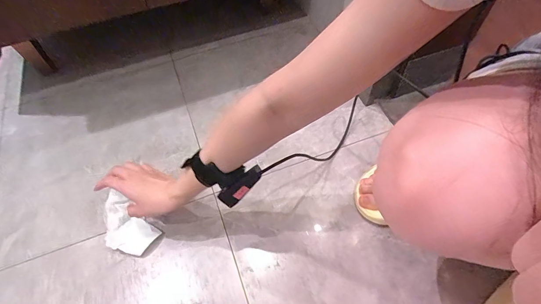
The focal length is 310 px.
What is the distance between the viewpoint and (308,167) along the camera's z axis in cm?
61.1

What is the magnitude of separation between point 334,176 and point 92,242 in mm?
449

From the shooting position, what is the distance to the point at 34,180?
66.0cm

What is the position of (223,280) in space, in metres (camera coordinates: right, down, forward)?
(-0.076, 0.207, 0.507)

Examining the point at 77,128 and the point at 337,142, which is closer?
the point at 337,142

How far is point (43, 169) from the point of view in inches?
26.38

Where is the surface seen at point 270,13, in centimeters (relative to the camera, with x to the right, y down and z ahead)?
(-0.1, -36.5, 83.1)

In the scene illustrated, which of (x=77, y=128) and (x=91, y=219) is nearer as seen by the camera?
(x=91, y=219)

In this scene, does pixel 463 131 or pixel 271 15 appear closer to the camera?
pixel 463 131

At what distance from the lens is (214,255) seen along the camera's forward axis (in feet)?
1.730

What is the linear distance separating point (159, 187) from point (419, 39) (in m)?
0.392

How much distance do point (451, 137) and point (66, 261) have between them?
0.610 meters

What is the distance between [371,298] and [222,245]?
0.250 meters

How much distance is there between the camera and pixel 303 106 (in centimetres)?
31.0

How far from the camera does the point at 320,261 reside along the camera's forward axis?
51.1 centimetres

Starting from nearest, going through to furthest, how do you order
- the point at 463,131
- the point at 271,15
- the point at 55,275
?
1. the point at 463,131
2. the point at 55,275
3. the point at 271,15

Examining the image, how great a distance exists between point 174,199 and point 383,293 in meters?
0.344

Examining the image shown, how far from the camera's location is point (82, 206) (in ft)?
1.959

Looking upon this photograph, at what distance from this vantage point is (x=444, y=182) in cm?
17.9

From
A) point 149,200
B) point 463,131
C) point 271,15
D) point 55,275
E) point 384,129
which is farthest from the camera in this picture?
point 271,15

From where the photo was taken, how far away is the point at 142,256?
52.7 centimetres

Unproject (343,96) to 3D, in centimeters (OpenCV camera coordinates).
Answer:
(6.8, -5.2, 29.4)

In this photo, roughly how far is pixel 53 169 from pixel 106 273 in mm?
277
